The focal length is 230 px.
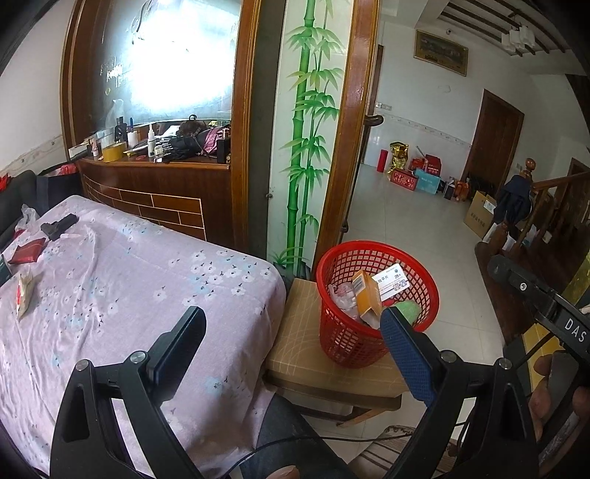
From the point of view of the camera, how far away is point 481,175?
2.905 meters

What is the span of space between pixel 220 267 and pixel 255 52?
0.475m

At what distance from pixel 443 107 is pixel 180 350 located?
429.3 centimetres

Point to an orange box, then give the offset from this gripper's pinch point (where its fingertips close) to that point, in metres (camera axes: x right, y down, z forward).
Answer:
(364,294), offset (0.109, 0.041, 0.199)

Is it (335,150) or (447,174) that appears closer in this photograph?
(335,150)

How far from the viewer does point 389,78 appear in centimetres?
273.0

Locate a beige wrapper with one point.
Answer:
(24,294)

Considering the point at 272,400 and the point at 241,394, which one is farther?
the point at 272,400

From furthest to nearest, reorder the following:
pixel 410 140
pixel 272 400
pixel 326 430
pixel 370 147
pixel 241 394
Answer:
1. pixel 370 147
2. pixel 410 140
3. pixel 326 430
4. pixel 272 400
5. pixel 241 394

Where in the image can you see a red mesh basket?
(342,342)

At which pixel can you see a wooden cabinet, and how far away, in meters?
(155, 184), 0.625 meters

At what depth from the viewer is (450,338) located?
1122 millimetres

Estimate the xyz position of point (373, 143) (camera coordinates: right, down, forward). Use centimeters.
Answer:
(140.8, -178.4, 352.4)

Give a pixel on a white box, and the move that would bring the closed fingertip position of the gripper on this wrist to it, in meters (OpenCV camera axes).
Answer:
(390, 282), offset (0.182, 0.034, 0.263)

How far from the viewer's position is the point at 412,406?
0.787 meters

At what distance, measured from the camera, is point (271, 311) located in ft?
1.206

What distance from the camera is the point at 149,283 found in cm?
32.9

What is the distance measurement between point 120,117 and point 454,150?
438.0 cm

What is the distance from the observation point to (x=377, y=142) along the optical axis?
11.398 feet

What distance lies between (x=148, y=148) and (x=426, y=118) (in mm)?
3975

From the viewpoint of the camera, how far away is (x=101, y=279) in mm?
312

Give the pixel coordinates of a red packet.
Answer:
[27,251]

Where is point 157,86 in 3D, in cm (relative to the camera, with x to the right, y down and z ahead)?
(-52.4, -61.4, 59.1)
